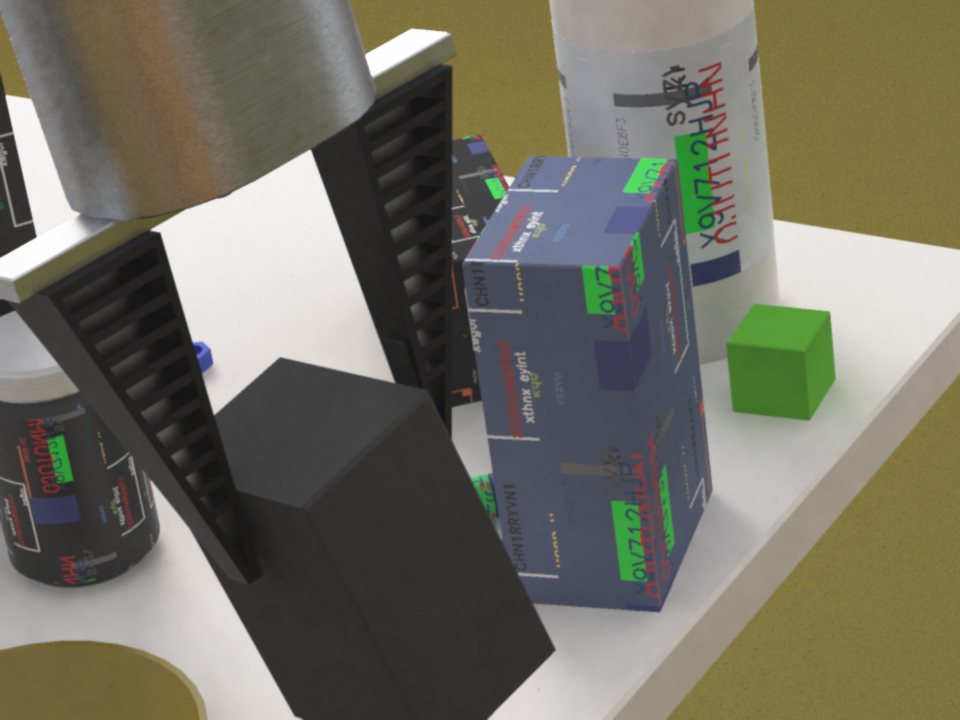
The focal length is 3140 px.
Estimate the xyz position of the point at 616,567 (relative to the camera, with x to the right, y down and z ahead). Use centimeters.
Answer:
(5.4, 8.2, 123.5)

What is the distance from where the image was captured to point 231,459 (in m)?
0.720

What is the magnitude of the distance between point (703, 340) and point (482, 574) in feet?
2.230

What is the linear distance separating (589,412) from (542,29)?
85.57 inches

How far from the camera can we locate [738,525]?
1.288 metres

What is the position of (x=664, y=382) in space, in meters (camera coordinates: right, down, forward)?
(0.072, 0.009, 1.231)

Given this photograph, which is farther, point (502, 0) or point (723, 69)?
point (502, 0)

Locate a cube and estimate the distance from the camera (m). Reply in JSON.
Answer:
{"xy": [781, 361], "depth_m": 1.341}

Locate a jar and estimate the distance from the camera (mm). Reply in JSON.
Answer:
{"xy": [64, 475], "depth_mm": 1277}

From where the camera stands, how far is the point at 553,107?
317.2 cm

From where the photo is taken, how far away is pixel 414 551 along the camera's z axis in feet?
2.342

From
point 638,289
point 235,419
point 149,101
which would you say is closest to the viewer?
point 149,101

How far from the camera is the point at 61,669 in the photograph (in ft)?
4.039

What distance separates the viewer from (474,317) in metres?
1.194

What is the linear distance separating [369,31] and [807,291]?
6.531 ft

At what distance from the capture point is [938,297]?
1430 mm

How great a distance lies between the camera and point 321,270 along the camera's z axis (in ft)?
5.017

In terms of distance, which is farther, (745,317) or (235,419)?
(745,317)

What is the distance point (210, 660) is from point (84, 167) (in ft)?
1.983
